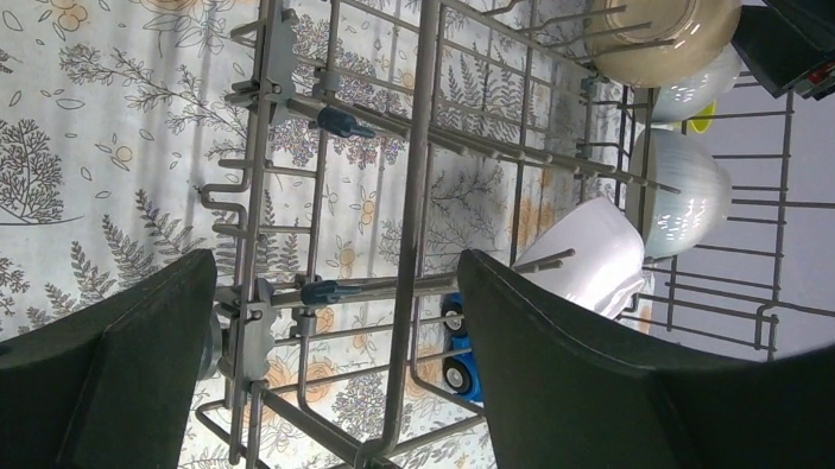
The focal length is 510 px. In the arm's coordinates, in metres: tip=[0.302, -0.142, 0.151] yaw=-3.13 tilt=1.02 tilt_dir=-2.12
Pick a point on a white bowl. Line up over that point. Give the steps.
White bowl: at (594, 276)
Going straight down, the gripper lands at: (157, 213)
Error right in the picture ≈ 0.222 m
Error up in the picture ≈ -0.045 m
Picture right, in the arm's axes = (cos(yaw), sin(yaw)) = (cos(-3.13), sin(-3.13)) = (-1.000, -0.012)
Picture up, in the arm's axes = (-sin(yaw), cos(yaw)) = (0.012, -1.000)
Move = error right × picture right + error up × picture up = 0.222 × (-1.000, -0.012) + (-0.045) × (0.012, -1.000) = (-0.223, 0.042) m
New position = tip + move = (0.302, -0.142) + (-0.223, 0.042) = (0.079, -0.100) m
Length of the move = √((-0.223)² + 0.042²) = 0.227 m
Lined up to begin with (within 0.02 m)? 0.227 ≥ 0.02, so no
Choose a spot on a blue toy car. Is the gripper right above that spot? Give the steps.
Blue toy car: at (461, 376)
Going straight down, the gripper lands at: (157, 213)
Error right in the picture ≈ 0.234 m
Error up in the picture ≈ -0.147 m
Picture right, in the arm's axes = (cos(yaw), sin(yaw)) = (cos(-3.13), sin(-3.13)) = (-1.000, -0.012)
Picture up, in the arm's axes = (-sin(yaw), cos(yaw)) = (0.012, -1.000)
Move = error right × picture right + error up × picture up = 0.234 × (-1.000, -0.012) + (-0.147) × (0.012, -1.000) = (-0.236, 0.144) m
New position = tip + move = (0.302, -0.142) + (-0.236, 0.144) = (0.066, 0.002) m
Length of the move = √((-0.236)² + 0.144²) = 0.276 m
Lined up (within 0.02 m)? 0.276 ≥ 0.02, so no
